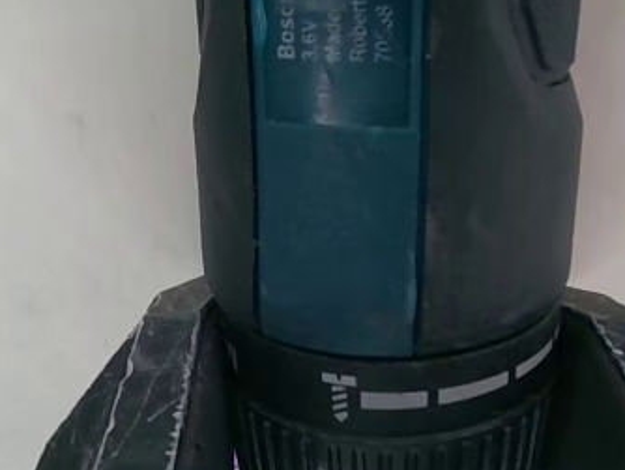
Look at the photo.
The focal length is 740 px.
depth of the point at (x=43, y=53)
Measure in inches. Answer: 3.6 inches
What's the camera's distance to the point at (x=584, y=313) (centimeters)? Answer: 8.0 centimeters
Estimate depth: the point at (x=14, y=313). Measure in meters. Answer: 0.112 meters
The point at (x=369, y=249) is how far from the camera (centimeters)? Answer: 6.6 centimeters
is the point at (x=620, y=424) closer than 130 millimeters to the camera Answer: yes
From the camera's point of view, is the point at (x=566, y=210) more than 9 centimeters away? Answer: no
